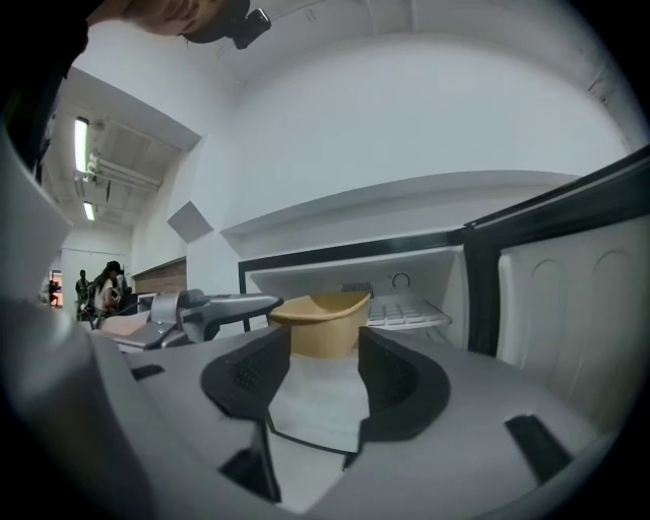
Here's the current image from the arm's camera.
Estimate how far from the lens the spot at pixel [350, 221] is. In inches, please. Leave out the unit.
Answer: 25.9
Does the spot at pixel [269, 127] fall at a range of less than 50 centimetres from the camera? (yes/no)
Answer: No
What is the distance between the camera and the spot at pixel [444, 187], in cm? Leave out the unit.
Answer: 49.1
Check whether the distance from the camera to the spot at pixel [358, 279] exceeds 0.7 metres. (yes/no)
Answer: No
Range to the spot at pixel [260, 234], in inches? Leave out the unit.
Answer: 32.8
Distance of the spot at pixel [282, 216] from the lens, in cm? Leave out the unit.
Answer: 68.7
